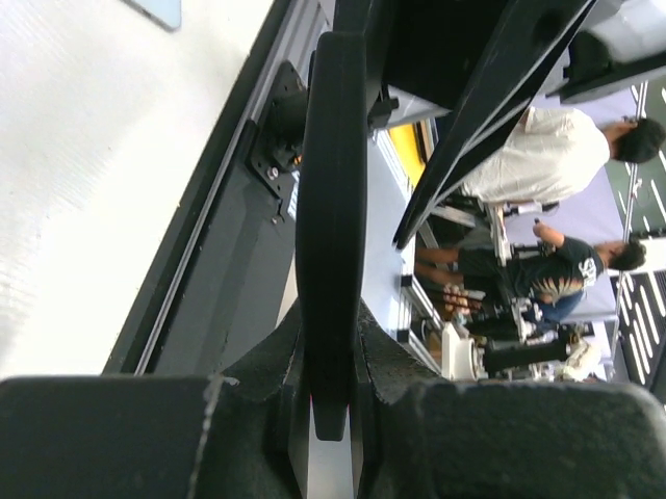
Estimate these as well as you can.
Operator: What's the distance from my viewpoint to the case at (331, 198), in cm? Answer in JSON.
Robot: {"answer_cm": 7.1}
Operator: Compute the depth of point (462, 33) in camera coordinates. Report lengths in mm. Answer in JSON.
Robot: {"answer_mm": 160}
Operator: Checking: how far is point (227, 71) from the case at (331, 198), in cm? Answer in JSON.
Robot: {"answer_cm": 43.5}
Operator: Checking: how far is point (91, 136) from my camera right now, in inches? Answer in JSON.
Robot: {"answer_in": 11.5}
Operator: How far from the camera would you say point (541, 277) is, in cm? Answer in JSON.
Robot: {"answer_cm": 272.9}
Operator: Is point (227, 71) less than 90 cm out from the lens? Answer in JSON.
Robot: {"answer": true}
